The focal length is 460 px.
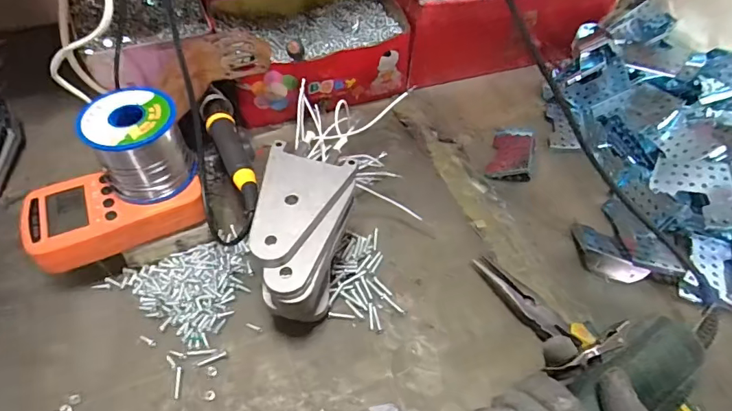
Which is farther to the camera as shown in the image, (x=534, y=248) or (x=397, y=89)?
(x=397, y=89)

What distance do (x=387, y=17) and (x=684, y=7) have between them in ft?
1.258

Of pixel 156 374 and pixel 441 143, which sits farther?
pixel 441 143

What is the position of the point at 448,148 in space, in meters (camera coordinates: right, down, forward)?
(0.093, -0.064, 0.511)

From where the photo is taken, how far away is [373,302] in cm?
39.3

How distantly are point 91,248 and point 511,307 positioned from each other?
0.335 meters

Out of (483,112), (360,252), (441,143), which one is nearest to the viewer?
(360,252)

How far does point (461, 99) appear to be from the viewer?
1.876ft

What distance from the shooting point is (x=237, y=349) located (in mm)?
366

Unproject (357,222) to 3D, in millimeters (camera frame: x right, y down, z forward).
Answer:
(-8, 16, 440)

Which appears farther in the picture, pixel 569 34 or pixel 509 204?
pixel 569 34

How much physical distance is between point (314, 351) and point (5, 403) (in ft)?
0.717

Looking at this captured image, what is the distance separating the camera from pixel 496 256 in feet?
1.402

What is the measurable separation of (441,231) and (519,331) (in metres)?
0.114

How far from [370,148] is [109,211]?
0.252 meters

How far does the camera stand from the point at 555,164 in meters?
0.503

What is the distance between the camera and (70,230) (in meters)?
0.352

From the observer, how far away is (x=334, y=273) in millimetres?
401

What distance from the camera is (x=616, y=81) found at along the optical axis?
51.2 cm

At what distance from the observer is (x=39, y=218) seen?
13.96 inches

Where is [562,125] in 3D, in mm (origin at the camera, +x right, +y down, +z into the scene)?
(234, -95, 538)

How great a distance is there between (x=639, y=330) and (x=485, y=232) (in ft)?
0.548

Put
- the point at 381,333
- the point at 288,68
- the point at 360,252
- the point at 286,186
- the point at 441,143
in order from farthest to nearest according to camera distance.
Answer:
the point at 441,143, the point at 288,68, the point at 360,252, the point at 381,333, the point at 286,186
